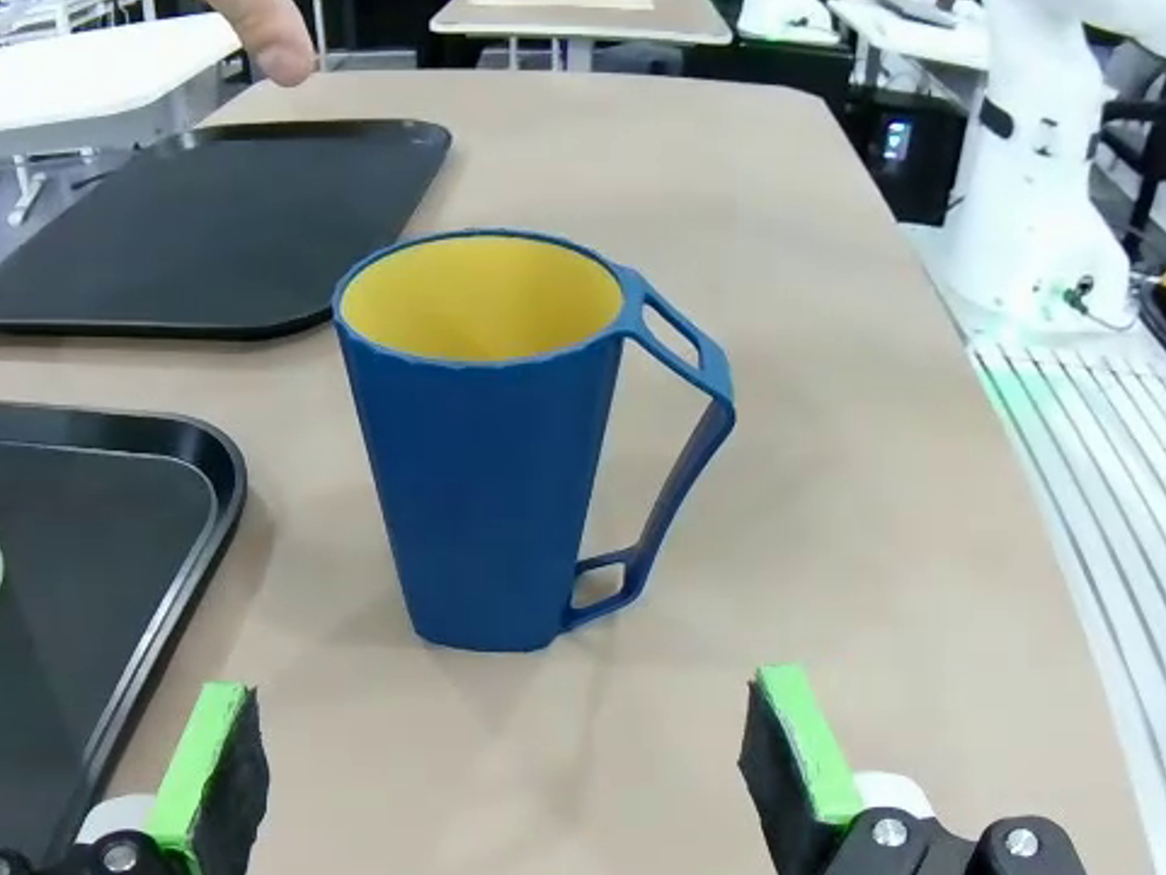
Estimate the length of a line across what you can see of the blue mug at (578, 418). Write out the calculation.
True size ≈ 10.0 cm
Endpoints: (374, 470), (728, 380)
Apparent size = √((728 − 374)² + (470 − 380)²) = 365 px
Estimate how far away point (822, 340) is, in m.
0.433
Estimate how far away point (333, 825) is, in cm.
23.2
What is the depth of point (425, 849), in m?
0.227
